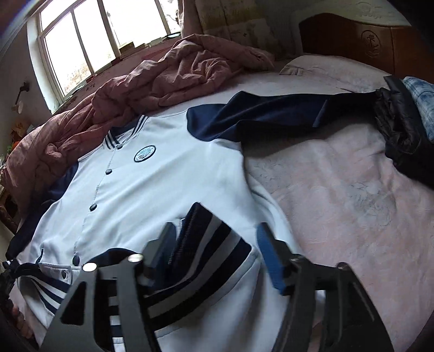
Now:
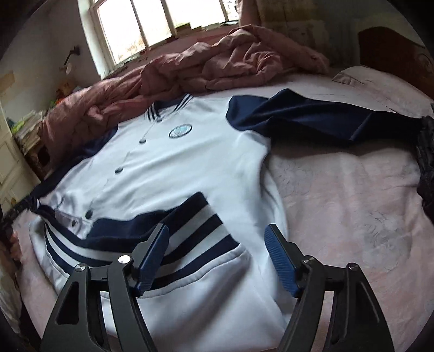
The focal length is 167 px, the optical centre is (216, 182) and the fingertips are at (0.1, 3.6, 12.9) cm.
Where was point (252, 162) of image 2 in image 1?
[234, 167]
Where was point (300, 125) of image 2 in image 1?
[264, 123]
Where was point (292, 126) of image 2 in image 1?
[256, 126]
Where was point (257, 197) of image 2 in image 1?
[250, 200]
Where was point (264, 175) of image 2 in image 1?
[248, 177]
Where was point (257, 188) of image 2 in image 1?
[247, 191]
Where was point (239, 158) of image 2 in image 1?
[216, 167]
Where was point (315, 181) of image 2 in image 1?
[294, 171]
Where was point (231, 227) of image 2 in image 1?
[239, 231]
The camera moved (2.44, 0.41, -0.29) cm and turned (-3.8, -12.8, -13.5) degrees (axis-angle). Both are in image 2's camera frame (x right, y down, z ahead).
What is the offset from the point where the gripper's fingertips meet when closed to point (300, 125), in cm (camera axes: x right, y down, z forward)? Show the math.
In image 1: (264, 123)
Lens distortion: too large to triangulate
Depth by eye ≈ 20.4 cm
Right of the camera ≈ 11.8 cm
Down from the camera ≈ -8.0 cm
From the fingertips = (right, down, depth) - fingertips = (11.8, -8.0, 20.4) - (0.1, 3.6, 12.9) = (11.7, -11.6, 7.5) cm
If I closed now, would that point be between the fingertips? no
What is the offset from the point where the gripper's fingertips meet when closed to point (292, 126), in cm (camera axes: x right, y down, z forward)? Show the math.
In image 1: (256, 126)
Lens distortion: too large to triangulate
Depth by eye ≈ 20.6 cm
Right of the camera ≈ 10.5 cm
Down from the camera ≈ -7.8 cm
From the fingertips = (right, down, depth) - fingertips = (10.5, -7.8, 20.6) - (0.1, 3.6, 12.9) = (10.4, -11.4, 7.7) cm
If I closed now, would that point be between the fingertips? no
